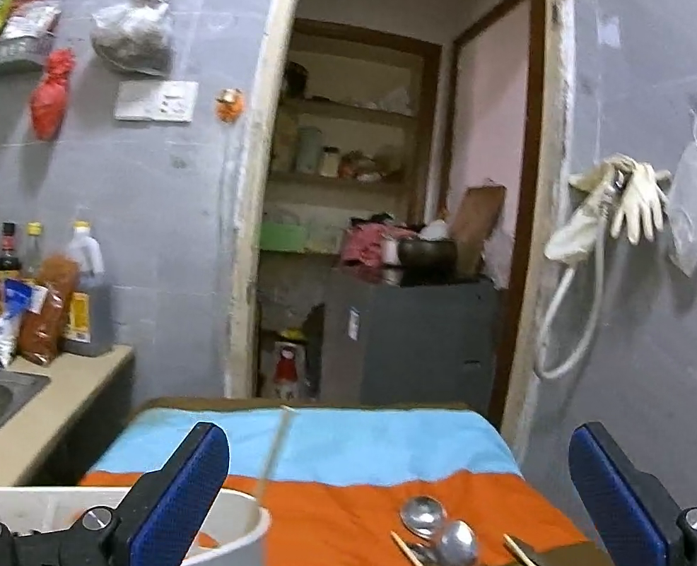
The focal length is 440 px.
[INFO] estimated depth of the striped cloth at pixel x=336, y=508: 0.392 m
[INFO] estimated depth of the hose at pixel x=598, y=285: 0.867 m
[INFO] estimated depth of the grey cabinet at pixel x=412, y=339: 1.341 m
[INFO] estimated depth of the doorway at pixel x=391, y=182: 2.249 m
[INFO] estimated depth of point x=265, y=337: 2.073 m
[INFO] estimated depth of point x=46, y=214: 0.756 m
